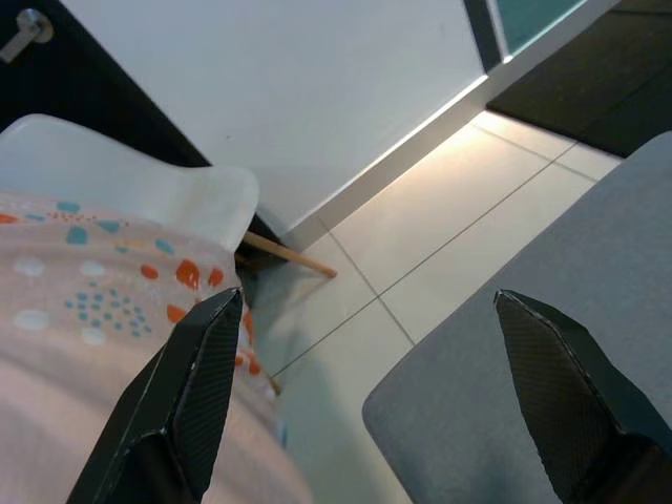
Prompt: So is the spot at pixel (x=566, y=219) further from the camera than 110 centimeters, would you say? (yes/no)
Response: No.

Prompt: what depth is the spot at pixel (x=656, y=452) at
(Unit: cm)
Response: 6.4 centimeters.

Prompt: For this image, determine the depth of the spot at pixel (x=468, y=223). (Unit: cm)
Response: 113.9 centimeters.

